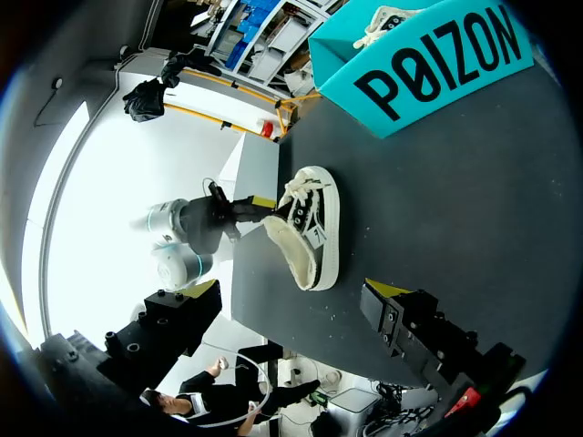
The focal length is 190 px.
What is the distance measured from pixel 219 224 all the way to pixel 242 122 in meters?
2.367

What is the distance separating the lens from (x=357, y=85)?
204 mm

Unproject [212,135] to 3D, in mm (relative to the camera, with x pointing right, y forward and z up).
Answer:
(-908, 1924, 924)

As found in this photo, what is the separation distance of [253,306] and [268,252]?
0.200m

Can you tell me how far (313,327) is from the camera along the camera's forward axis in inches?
13.49

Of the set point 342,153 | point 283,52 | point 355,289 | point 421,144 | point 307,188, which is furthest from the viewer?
point 283,52

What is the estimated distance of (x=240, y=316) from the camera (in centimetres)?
67.9

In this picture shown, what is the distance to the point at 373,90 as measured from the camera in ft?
0.678

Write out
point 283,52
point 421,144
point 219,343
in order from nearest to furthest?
point 421,144, point 219,343, point 283,52

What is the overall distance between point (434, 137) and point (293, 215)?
0.886 feet

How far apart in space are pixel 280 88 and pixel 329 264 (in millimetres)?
2701

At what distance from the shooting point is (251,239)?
0.707 metres

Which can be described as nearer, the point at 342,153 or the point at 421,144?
the point at 421,144

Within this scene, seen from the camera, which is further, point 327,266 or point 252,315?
point 252,315

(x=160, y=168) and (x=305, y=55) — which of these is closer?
(x=160, y=168)

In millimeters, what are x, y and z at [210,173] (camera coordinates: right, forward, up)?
(-850, 1852, 448)

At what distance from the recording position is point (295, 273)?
34.7 cm

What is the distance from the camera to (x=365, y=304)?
0.295 feet

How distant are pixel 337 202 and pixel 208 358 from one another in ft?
6.265

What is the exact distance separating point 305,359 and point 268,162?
1.501 metres

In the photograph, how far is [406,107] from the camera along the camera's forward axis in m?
0.222

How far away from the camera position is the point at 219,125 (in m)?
1.983

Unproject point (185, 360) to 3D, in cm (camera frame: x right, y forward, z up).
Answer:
(-99.7, 120.4, -133.9)
